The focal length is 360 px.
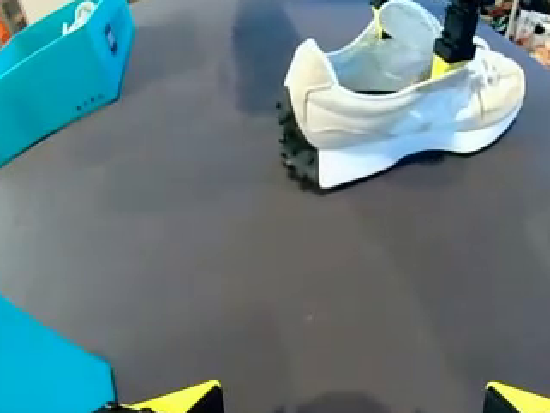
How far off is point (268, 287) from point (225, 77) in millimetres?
330

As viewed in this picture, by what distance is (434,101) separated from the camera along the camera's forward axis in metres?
0.282

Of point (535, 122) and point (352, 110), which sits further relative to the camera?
point (535, 122)

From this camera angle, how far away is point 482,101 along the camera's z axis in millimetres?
297

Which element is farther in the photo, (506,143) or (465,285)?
(506,143)

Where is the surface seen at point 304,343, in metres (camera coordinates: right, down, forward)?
(0.018, 0.095, 0.241)

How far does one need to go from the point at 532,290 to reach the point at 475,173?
0.424 ft

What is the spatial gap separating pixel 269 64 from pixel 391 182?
27.7 centimetres

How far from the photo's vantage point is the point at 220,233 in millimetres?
316

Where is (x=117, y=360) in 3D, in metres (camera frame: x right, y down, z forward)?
(-0.135, 0.117, 0.257)

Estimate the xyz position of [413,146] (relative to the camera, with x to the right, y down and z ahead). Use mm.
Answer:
(124, -57, 312)

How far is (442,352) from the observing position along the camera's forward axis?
0.706ft

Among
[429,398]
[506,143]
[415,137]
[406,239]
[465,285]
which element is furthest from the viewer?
[506,143]

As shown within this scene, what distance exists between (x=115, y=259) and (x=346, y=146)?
234 millimetres

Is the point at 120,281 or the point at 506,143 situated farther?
the point at 506,143

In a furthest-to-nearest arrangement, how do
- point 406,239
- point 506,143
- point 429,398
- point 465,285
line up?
1. point 506,143
2. point 406,239
3. point 465,285
4. point 429,398

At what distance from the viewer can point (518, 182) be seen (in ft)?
0.965

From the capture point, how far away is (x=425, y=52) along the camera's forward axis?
0.958 feet

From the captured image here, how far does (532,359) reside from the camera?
0.194 meters

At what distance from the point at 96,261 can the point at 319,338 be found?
0.229 meters

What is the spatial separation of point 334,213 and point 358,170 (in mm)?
44

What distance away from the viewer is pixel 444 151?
33.3 centimetres

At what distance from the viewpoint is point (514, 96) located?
30.8 centimetres
